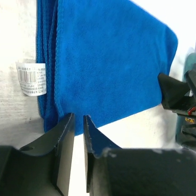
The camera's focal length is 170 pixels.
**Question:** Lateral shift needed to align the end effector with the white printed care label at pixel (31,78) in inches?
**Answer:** left: 1.4 in

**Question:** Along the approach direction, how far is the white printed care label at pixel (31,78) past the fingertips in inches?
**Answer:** 0.5 in

